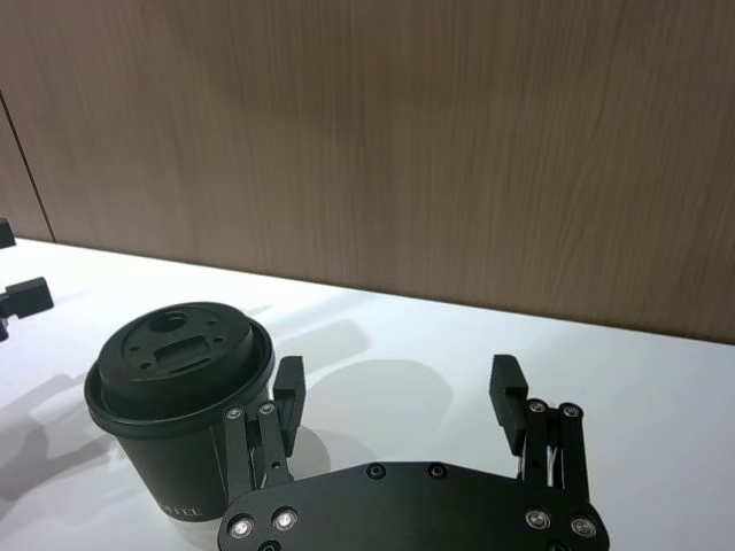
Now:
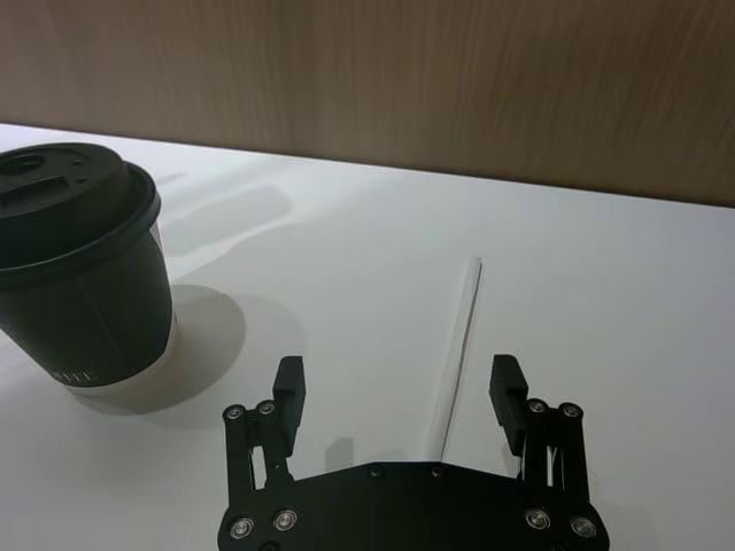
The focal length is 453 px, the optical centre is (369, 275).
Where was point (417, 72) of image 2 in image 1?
[486, 225]
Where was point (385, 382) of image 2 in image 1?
hidden
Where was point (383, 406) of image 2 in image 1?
out of view
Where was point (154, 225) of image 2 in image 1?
[268, 377]
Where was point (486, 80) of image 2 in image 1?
[550, 233]
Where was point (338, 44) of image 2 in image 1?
[415, 200]
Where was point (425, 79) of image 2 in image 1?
[493, 231]
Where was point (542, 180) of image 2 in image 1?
[608, 322]
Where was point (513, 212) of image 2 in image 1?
[582, 355]
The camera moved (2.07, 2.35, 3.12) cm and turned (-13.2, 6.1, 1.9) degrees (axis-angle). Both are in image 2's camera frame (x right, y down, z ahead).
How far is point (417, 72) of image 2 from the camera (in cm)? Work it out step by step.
Same point in image 1: (486, 225)
Lens distortion: small
With the camera's turn undone = (486, 225) rotated by (13.2, -6.1, -1.9) degrees = (437, 114)
Disparity in y = 114 - 72 = 42 px
Pixels from centre = 114 - 275 = -161 px
Depth = (focal length * move down - pixels from centre * move ahead) / disparity = (453 * 2.35 - (-161) * 3.12) / 42 = (1064.55 - (-502.32)) / 42 = 1566.87 / 42 = 37.3 cm
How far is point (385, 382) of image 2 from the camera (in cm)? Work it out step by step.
Same point in image 1: hidden, so can't triangulate
Depth by eye ~ 23.8 cm
